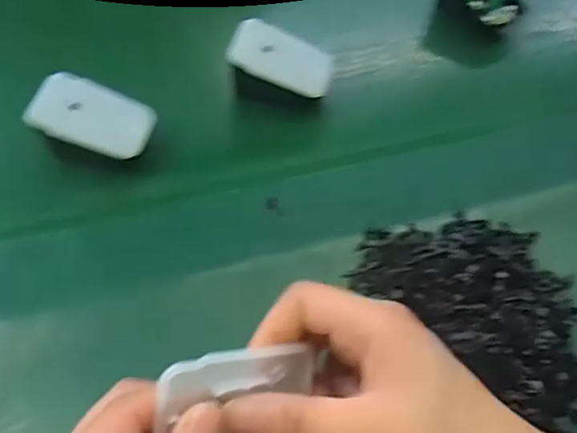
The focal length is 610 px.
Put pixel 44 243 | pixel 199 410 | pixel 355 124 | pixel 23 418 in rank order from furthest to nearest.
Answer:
pixel 355 124, pixel 44 243, pixel 23 418, pixel 199 410

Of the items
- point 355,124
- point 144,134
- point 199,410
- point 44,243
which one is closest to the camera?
point 199,410

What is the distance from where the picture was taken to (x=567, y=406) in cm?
32.6

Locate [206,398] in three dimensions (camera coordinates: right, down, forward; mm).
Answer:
(-31, 69, 231)

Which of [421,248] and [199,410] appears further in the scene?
[421,248]

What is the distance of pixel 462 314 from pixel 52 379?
0.227m

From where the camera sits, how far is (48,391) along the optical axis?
12.50 inches

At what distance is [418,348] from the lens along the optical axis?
0.745ft

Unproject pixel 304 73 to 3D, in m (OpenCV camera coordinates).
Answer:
(0.011, -0.097, 0.413)

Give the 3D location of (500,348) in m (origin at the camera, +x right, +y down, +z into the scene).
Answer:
(0.116, 0.072, 0.332)

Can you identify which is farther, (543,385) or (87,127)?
(87,127)

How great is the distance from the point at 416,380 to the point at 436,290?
13.4 cm

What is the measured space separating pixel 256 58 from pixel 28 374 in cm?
23.6

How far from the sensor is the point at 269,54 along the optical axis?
0.408 meters

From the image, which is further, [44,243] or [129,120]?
[129,120]

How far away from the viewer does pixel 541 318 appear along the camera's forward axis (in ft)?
1.129

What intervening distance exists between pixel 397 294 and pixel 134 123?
193mm

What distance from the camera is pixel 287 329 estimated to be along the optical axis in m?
0.247

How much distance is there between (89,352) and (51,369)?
0.021 metres

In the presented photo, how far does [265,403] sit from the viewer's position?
230 millimetres

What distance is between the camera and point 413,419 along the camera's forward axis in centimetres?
21.9

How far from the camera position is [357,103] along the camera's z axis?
1.562 feet

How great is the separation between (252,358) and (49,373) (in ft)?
0.460
